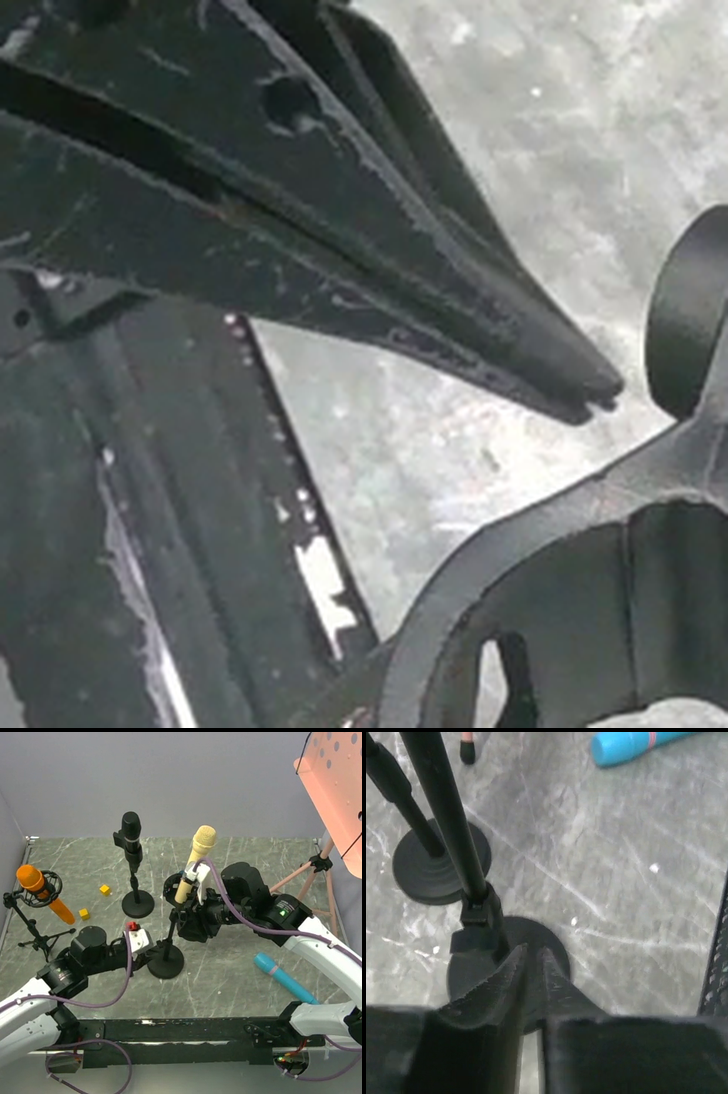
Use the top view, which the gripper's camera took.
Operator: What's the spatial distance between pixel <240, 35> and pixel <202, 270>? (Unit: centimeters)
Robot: approximately 3.5cm
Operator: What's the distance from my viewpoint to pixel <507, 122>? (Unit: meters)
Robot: approximately 0.469m
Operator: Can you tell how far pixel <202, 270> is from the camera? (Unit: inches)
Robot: approximately 8.5in
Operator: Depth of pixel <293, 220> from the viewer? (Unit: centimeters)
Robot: approximately 21.8cm
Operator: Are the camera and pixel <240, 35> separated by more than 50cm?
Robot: no
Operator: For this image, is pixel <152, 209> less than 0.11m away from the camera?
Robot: no
